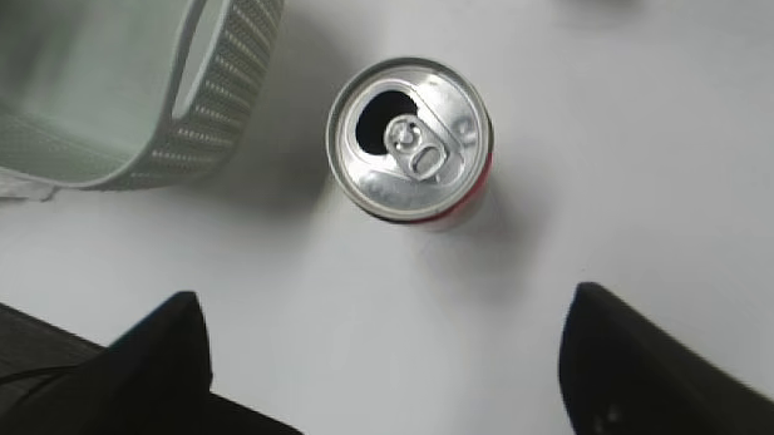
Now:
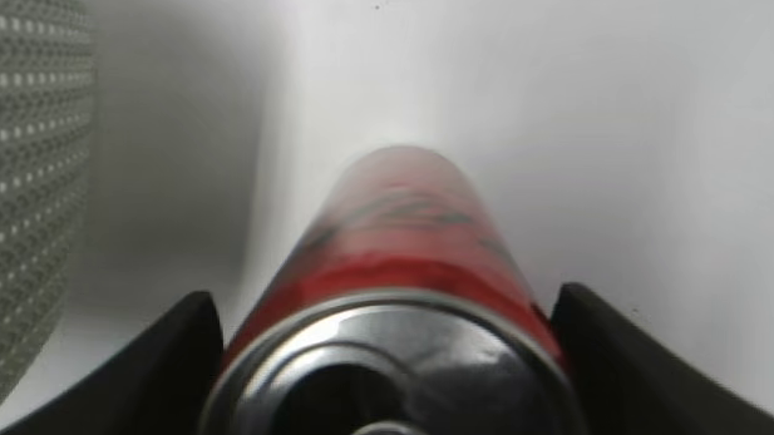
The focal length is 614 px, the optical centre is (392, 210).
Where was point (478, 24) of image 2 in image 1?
[506, 69]
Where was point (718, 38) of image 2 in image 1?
[655, 99]
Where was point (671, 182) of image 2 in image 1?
[617, 185]
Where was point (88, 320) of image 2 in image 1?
[227, 213]
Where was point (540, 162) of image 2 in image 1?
[532, 158]
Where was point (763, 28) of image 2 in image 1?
[684, 97]
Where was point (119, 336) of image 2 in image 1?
[243, 227]
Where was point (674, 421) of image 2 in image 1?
on the gripper
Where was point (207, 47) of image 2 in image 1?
[344, 58]
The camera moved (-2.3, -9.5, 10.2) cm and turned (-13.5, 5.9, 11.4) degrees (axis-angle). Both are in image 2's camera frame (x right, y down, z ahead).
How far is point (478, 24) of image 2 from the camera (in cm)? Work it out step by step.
Same point in image 1: (506, 69)
Lens distortion: small
With the camera's turn undone = (506, 69) rotated by (13.5, -5.9, -11.4) degrees = (402, -107)
Parallax in y = -107 − 24 = -131 px
Pixels from centre = -107 − 210 = -317 px
Depth = (focal length × move down − pixels from centre × move ahead) / parallax = (614 × (-9.5) − (-317) × 10.2) / (-131) = (-5833 − (-3233.4)) / (-131) = -2599.6 / (-131) = 19.8 cm
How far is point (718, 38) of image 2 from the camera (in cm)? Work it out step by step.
Same point in image 1: (655, 99)
Lens distortion: small
With the camera's turn undone = (655, 99) rotated by (13.5, -5.9, -11.4) degrees = (559, -100)
Parallax in x = 559 − 718 = -159 px
Pixels from centre = 559 − 392 = 167 px
Depth = (focal length × move right − pixels from centre × move ahead) / parallax = (614 × (-2.3) − 167 × 10.2) / (-159) = (-1412.2 − 1703.4) / (-159) = -3115.6 / (-159) = 19.6 cm
